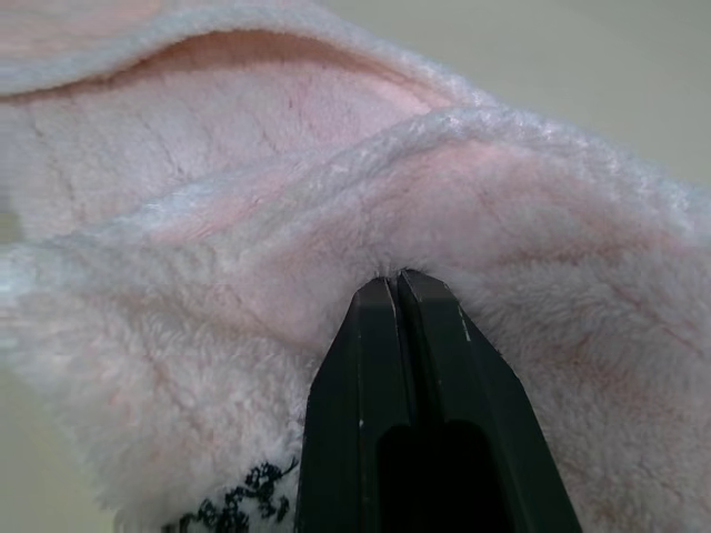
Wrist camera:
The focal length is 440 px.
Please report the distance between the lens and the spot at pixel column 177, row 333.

Depth: 73 mm.

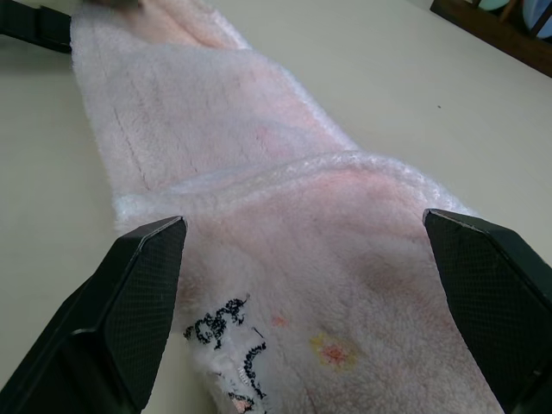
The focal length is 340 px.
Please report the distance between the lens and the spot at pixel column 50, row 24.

Depth: 196 mm.

